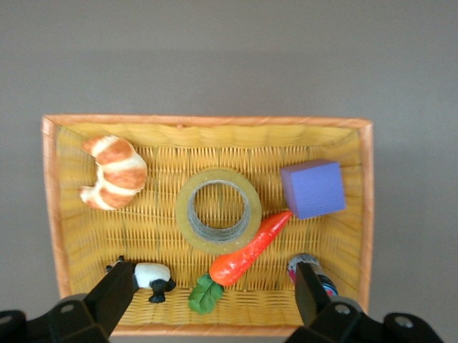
Q1. Find how much the basket seen at (179, 146) is above or below the end effector axis, per the wrist camera.
Options: up: 8.2 centimeters | down: 8.2 centimeters
A1. up: 8.2 centimeters

Q2. How much further along its pointing direction must the tool tip go to reach the level of the tape seen at (210, 239)?
Options: 13.2 centimeters | 28.9 centimeters | 19.5 centimeters
A2. 19.5 centimeters

Q3. What's the approach-axis offset to the basket seen at (179, 146) from the fingertips?
Options: 22.8 centimeters | 51.2 centimeters | 34.2 centimeters | 76.6 centimeters
A3. 22.8 centimeters

Q4. For the tape seen at (210, 239), what's the left/right correction for the gripper (cm)?
A4. left: 1.7 centimeters

Q5. What is the lateral distance, with direction, from the gripper tips to the basket seen at (179, 146)?
Options: right: 6.2 centimeters | left: 6.2 centimeters
A5. left: 6.2 centimeters

